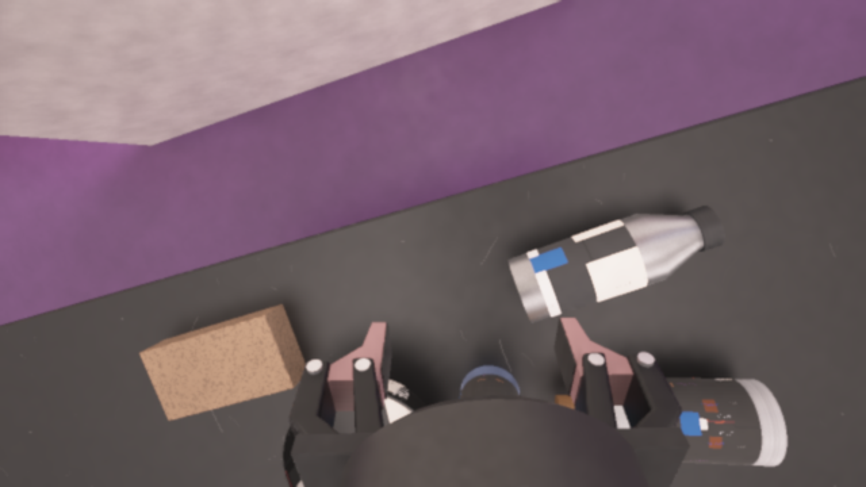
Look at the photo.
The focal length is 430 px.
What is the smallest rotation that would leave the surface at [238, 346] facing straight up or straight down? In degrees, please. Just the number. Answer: 0
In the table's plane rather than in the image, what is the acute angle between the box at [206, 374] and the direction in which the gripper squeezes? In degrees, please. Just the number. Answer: 17
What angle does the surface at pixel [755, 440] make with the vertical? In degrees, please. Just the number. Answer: 84
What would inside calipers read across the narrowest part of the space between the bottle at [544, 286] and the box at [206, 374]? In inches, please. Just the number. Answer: 8.0
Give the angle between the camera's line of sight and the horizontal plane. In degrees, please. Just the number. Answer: 78
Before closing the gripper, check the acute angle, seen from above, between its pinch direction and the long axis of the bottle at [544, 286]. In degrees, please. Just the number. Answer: 20
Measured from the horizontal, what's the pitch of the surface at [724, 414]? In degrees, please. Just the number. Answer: 38
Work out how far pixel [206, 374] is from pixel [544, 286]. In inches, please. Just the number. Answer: 11.6
